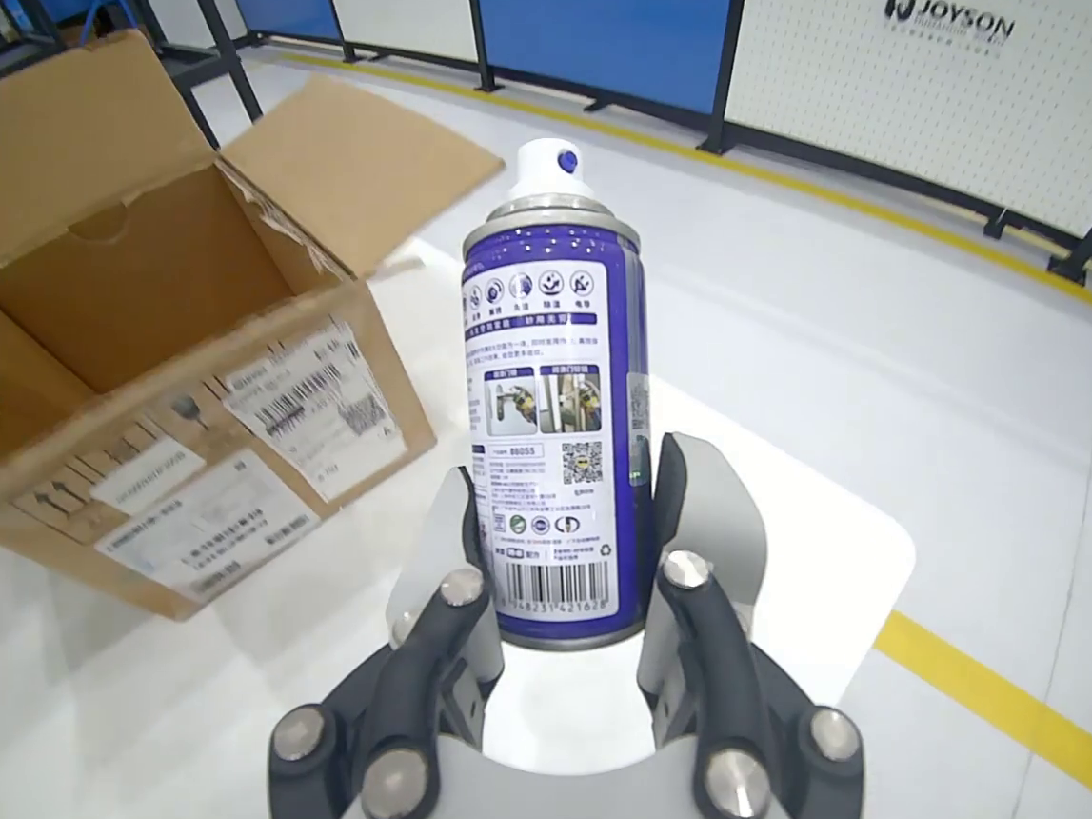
- To get to the spray can seen at x=552, y=281, what vertical direction in the photo does the label seen at x=202, y=539 need to move in?
= up
- Which way does the label seen at x=202, y=539 have to go in the picture to reach the cardboard box seen at x=202, y=382? Up or down?
= up
- If the label seen at x=202, y=539 were pushed to the spray can seen at x=552, y=281, would it move closer to the viewer or farther from the viewer?
= closer
